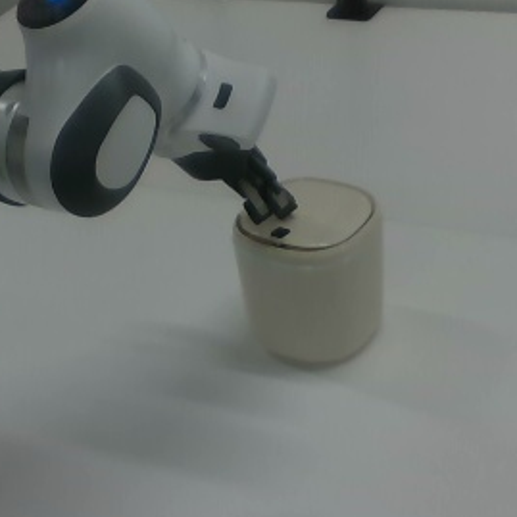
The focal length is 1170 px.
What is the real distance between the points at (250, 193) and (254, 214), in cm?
1.8
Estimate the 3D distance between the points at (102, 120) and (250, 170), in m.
0.211
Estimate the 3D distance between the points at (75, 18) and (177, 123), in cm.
13.5
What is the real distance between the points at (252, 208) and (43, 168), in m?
0.247
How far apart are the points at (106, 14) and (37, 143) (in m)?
0.102
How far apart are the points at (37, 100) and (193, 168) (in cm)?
18.5
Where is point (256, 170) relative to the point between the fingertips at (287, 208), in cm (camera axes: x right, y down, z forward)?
-3.4, -3.0, -8.2
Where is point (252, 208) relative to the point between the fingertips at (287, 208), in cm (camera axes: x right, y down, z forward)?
-3.8, 0.3, -8.9
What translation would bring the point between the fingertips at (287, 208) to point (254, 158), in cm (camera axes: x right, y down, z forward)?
-3.6, -3.9, -9.3
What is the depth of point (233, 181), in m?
0.985
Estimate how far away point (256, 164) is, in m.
1.006
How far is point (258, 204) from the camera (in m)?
0.993
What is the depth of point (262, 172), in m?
1.018
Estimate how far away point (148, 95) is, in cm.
85.1
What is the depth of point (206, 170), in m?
0.967
